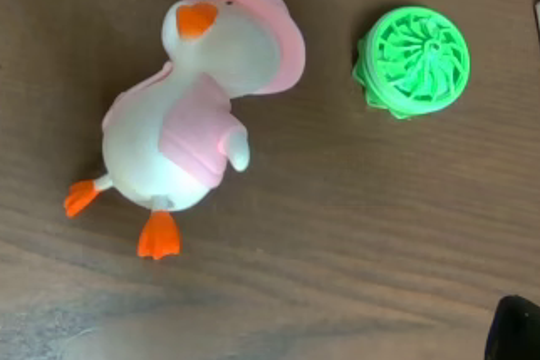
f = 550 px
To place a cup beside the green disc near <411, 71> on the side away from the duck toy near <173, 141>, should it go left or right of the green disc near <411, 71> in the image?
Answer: Right.
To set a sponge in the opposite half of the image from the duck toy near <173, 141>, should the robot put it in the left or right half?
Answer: Right.
